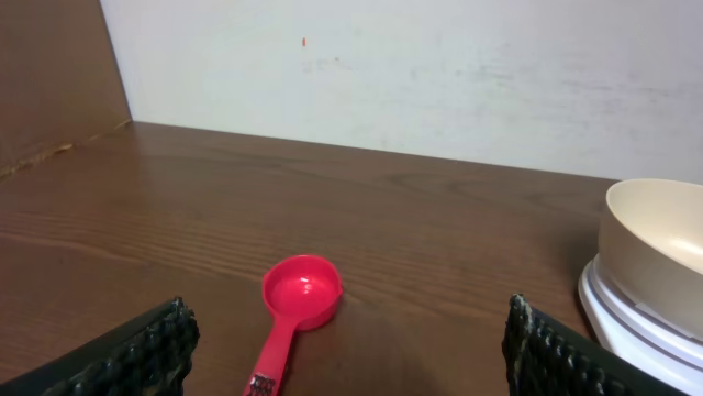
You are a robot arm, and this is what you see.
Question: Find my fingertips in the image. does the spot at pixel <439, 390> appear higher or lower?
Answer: lower

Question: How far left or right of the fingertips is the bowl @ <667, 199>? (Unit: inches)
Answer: right 11.7

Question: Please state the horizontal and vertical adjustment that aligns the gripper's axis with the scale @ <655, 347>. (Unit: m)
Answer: right 0.221, then down 0.139

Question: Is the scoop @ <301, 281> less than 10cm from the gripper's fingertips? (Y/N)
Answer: N

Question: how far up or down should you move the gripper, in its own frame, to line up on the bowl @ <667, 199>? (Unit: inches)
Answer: down 3.0

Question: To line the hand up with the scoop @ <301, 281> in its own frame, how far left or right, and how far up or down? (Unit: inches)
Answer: left 1.8, then down 5.3

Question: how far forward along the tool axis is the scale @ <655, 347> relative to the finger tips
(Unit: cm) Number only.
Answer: 11.4

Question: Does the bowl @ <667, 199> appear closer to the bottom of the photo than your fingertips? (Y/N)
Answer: N

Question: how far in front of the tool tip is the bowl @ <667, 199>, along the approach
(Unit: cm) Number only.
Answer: 23.1

